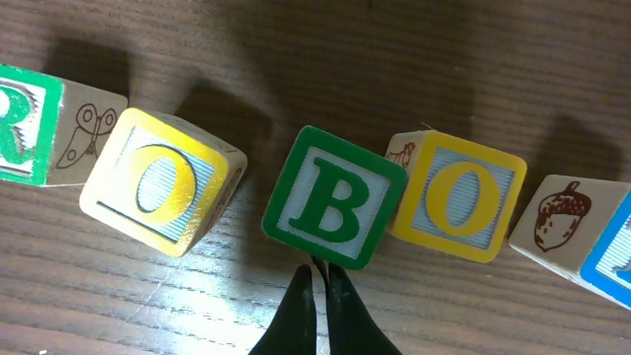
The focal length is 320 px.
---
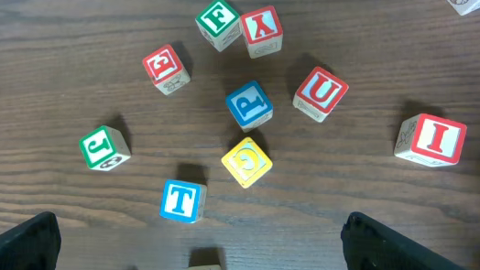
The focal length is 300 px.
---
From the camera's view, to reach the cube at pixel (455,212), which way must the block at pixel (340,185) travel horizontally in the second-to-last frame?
right
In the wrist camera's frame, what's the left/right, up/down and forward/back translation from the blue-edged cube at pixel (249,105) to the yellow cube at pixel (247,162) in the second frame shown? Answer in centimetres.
0.3 to the left, then 4.5 down, then 0.9 back
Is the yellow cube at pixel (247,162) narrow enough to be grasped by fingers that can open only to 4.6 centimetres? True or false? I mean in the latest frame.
true
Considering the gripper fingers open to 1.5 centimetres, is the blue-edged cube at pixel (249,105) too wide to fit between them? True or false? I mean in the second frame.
true
